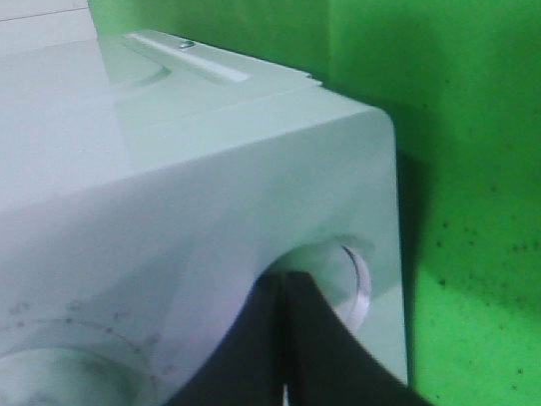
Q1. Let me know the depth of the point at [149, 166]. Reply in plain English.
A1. Depth: 98 mm.

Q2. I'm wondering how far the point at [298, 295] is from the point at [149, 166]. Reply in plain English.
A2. Roughly 41 mm.

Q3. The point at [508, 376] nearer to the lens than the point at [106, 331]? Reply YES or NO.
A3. NO.

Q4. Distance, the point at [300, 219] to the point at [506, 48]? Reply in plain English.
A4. Roughly 55 mm.

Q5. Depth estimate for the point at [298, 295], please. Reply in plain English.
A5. 107 mm, roughly.

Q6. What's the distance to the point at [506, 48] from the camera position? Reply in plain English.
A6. About 99 mm from the camera.

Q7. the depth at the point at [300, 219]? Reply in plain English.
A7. I'd estimate 113 mm.

